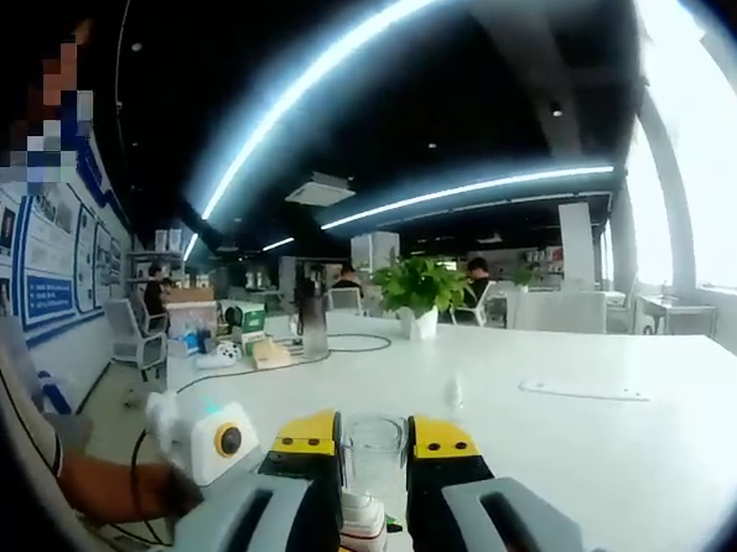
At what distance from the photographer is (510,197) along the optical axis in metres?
4.187

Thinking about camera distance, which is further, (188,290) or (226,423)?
(188,290)

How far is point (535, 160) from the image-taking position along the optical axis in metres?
2.812

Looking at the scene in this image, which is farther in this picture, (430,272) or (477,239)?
(477,239)

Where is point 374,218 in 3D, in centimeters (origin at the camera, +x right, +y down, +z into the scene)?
(12.0, -116.7, 524.3)

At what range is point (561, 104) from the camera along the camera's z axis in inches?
65.56

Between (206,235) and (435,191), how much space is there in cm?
500.1

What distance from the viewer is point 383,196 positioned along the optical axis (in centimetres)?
434.3

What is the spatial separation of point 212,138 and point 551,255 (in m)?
6.106

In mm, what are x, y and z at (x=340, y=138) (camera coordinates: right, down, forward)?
(-351, -1637, 2799)

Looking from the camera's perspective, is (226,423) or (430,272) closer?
(226,423)

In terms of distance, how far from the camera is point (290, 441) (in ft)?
0.232

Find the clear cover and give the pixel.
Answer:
[373,453]

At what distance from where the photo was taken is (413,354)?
2.584 ft

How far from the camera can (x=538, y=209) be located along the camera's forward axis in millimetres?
4397

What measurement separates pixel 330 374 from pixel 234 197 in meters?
4.452

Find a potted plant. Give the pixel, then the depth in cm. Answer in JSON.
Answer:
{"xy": [416, 288], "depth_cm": 88.6}

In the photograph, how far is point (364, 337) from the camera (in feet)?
3.453

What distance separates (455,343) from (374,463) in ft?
2.893
